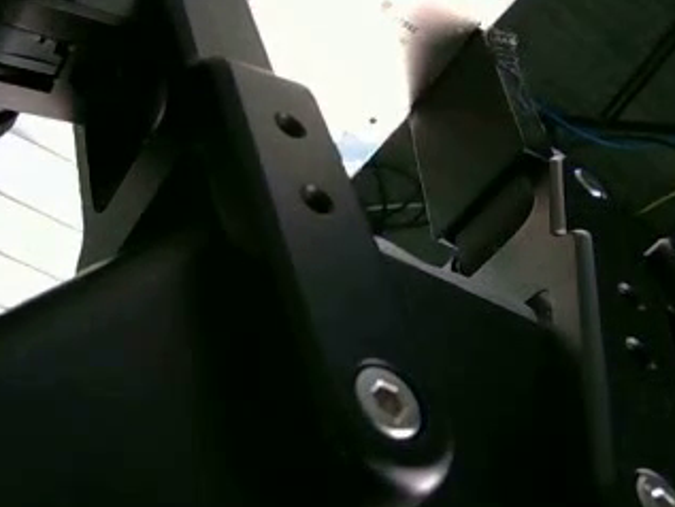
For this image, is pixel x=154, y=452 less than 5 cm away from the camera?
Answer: no
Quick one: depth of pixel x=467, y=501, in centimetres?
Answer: 7.8 cm or so.
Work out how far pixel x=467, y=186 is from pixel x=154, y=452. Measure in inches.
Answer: I get 3.5 in.
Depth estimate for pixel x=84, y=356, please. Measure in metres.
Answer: Its depth is about 0.068 m.
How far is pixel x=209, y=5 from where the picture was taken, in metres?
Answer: 0.102 m or so.
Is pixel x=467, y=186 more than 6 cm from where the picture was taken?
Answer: yes
